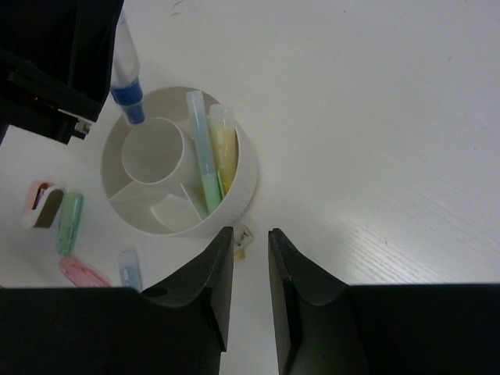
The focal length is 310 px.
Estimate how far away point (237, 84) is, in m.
0.392
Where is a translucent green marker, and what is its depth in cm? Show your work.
Position in the image: (195, 97)
Endpoints: (193, 91), (215, 208)
Size in pixels = √((215 − 193)² + (208 − 91)²) = 119 px
True size ≈ 10.5 cm
Depth = focal length × true size / size in pixels = 310 × 10.5 / 119 = 27.4 cm
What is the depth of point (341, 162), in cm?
34.1
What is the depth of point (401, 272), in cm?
30.7
